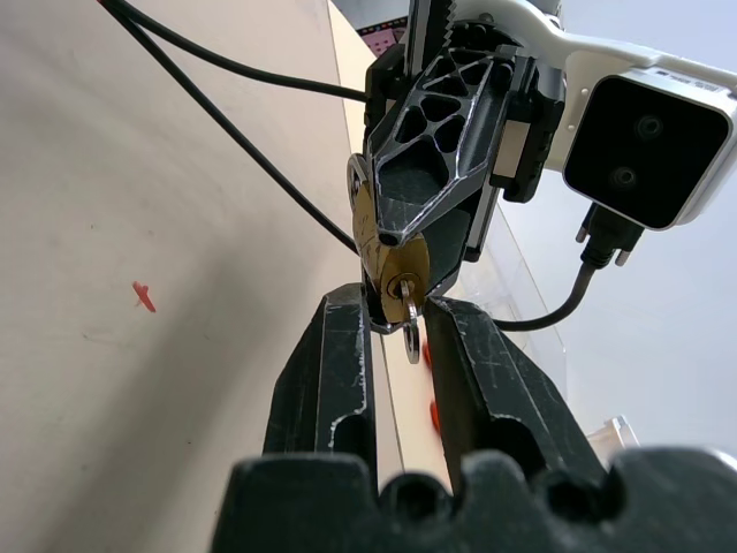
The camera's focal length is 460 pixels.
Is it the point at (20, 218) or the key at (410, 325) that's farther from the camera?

The point at (20, 218)

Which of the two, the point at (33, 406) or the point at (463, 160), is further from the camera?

The point at (33, 406)

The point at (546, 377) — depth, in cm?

7.1 cm

